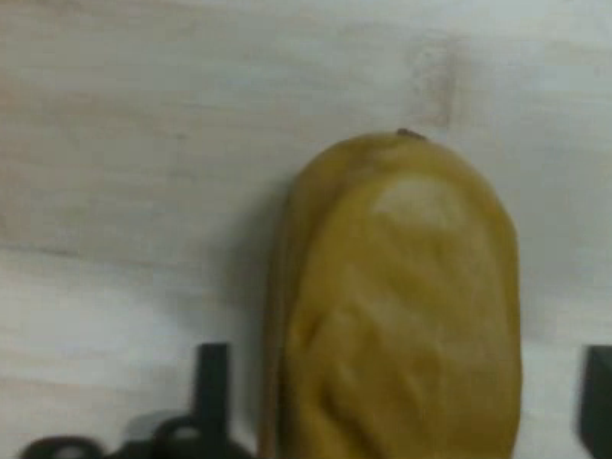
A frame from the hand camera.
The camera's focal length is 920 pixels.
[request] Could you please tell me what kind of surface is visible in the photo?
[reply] A light wooden surface
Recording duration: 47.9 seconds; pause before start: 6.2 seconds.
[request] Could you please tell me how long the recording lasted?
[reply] The recording lasted 47.9 seconds.
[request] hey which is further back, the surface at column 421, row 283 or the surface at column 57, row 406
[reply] It's the surface at column 57, row 406.
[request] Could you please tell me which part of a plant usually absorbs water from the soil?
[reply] The roots
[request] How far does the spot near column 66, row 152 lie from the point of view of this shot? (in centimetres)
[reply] The camera is 22.5 centimeters from the spot near column 66, row 152.
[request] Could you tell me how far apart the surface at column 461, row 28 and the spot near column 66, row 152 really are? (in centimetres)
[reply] Estimated: 10.1 centimeters.
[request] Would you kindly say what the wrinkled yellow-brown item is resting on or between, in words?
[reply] It is resting on the pale wood-grained surface, between the dark gripper parts at the lower left and right.
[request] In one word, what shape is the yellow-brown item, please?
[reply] Oval
